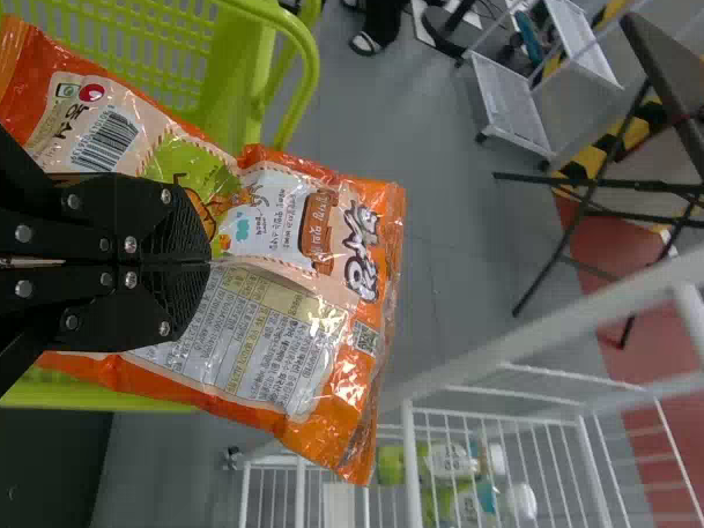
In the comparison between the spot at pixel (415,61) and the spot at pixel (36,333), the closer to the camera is the spot at pixel (36,333).
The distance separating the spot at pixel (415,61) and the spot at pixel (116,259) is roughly 2.1 meters.
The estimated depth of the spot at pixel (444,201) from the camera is 1.7 meters.
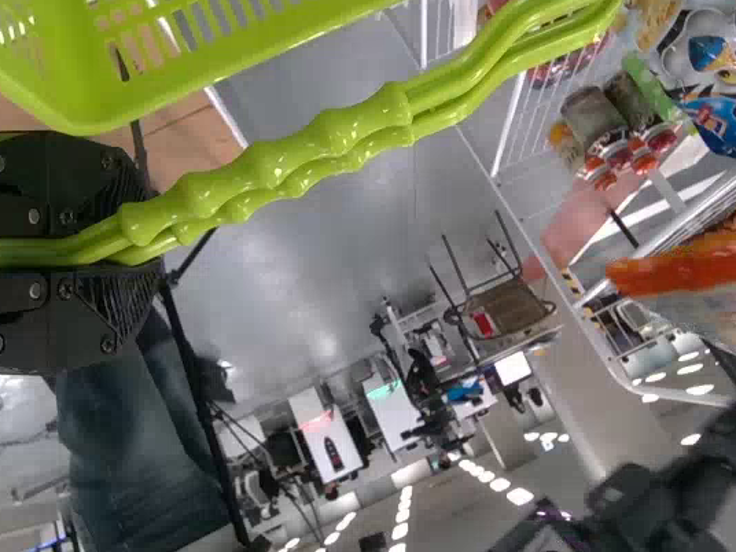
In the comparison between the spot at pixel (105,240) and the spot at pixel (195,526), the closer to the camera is the spot at pixel (105,240).
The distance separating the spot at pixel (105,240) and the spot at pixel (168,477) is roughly 1.1 meters.
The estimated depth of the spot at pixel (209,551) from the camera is 1.0 meters.
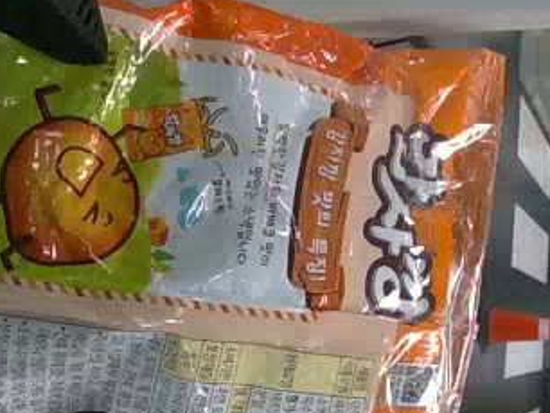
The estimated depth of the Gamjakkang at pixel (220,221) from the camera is 0.2 meters.
